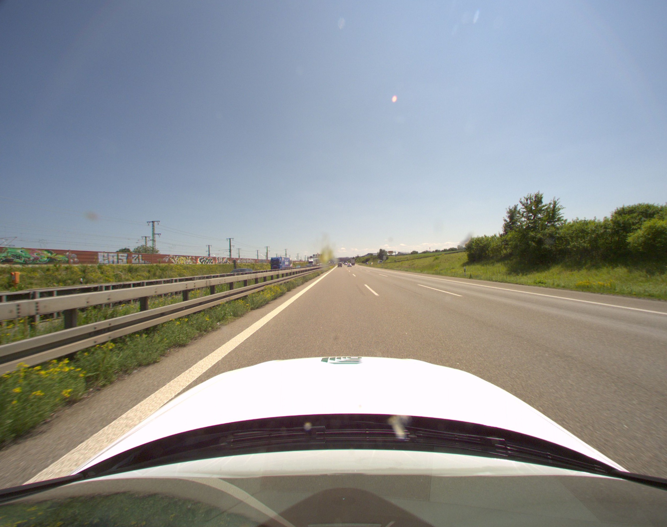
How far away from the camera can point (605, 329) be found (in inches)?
214

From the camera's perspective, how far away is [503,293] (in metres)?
11.8

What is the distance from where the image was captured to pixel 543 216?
28675mm

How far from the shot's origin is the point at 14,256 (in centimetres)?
2891

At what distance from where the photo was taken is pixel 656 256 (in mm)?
17643

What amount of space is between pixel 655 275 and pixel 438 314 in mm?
18571

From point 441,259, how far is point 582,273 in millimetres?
33596

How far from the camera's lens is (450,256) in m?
53.4

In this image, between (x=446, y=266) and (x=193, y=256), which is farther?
(x=193, y=256)

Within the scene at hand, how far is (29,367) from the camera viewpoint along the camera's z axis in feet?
8.11

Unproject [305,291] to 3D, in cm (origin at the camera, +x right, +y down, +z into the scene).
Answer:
(-180, 162, 1378)

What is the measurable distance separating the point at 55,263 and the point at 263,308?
42.6 m

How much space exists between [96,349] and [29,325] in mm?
2093

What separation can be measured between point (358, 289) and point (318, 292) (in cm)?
269

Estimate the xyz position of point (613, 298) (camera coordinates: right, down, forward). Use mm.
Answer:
(11076, 1450, 10050)

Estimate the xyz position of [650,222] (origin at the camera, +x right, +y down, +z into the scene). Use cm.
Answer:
(2086, -262, 1667)

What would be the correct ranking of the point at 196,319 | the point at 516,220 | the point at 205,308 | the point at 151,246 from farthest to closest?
the point at 151,246 > the point at 516,220 > the point at 205,308 > the point at 196,319

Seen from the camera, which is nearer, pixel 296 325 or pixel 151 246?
pixel 296 325

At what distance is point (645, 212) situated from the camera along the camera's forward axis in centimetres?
1901

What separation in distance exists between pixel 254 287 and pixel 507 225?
38090mm

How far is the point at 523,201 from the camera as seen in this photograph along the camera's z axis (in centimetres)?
2796

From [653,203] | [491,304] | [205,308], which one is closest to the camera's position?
[205,308]

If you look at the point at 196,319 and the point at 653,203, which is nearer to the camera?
the point at 196,319
